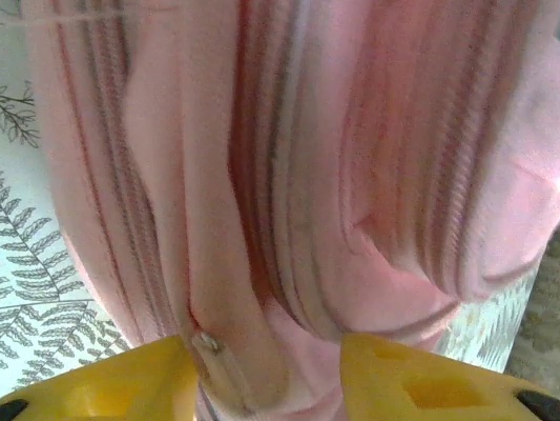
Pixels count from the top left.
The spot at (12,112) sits 13 cm from the camera.
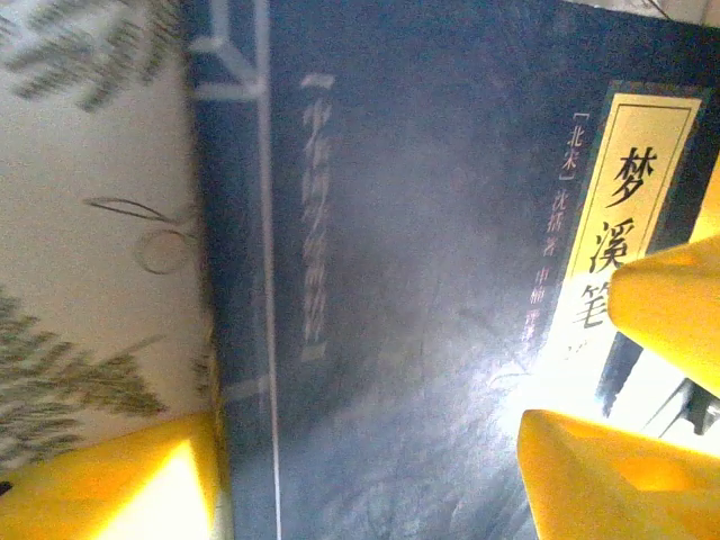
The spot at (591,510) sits 6 cm from the camera.
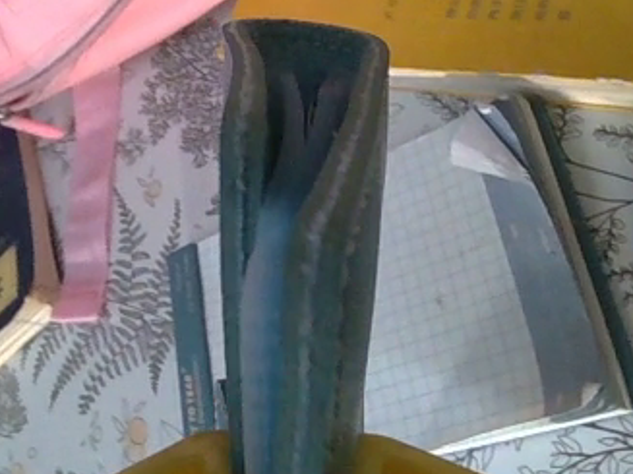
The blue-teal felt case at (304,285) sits 6 cm from the camera.
